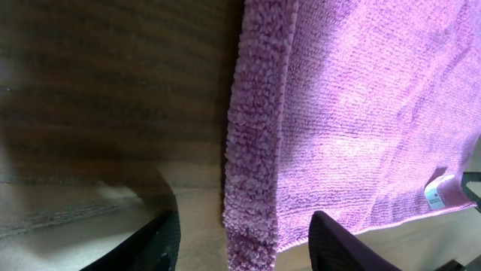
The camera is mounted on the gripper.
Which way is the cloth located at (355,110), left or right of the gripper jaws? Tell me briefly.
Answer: Hmm, right.
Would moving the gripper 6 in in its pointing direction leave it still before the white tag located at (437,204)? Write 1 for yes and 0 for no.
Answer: 0
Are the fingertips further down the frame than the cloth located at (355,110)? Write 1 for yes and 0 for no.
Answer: 1.
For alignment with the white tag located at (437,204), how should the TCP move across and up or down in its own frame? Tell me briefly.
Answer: It's 7.1 in right and 3.2 in down.
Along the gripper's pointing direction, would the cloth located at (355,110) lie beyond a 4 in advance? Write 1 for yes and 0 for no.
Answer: 0
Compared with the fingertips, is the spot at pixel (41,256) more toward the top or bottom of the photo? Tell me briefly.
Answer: The spot at pixel (41,256) is closer to the bottom edge than the fingertips.
